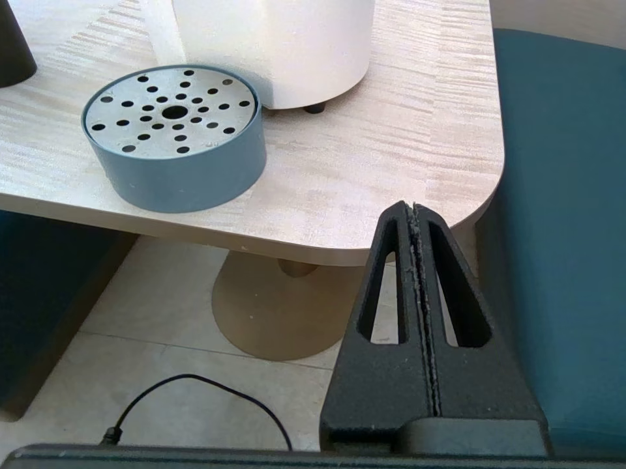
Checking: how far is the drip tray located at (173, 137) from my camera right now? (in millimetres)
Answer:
276
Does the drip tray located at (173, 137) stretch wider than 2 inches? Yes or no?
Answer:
yes
